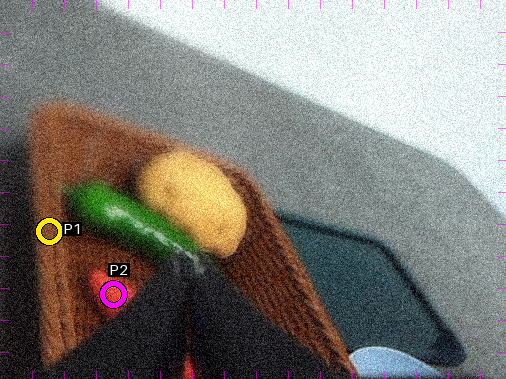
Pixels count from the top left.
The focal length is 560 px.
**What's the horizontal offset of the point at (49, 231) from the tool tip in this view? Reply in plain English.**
7.1 centimetres left, approximately.

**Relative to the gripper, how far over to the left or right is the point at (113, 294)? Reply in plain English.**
4.2 centimetres left or so.

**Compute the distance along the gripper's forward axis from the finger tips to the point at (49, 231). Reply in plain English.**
14.2 centimetres from the fingertips.

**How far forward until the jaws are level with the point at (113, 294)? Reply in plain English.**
15.4 centimetres ahead.

